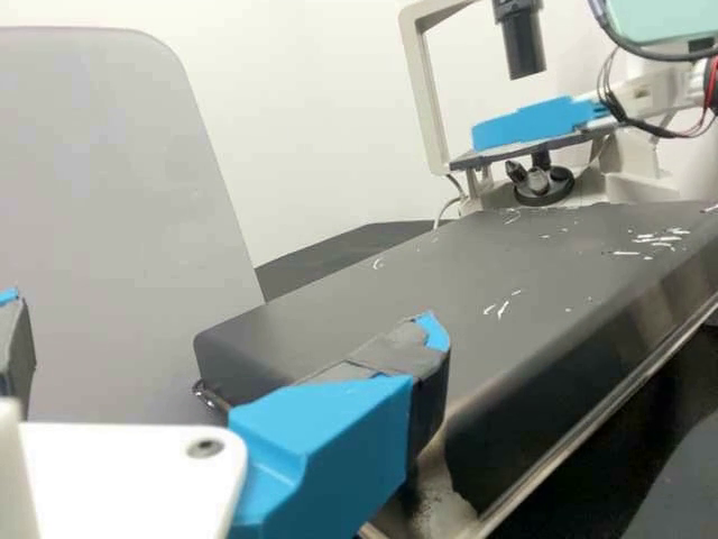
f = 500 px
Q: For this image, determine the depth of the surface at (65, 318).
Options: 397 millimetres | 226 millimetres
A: 397 millimetres
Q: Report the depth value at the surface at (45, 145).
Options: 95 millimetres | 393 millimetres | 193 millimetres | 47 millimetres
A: 393 millimetres
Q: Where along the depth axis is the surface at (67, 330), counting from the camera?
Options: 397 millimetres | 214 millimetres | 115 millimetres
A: 397 millimetres
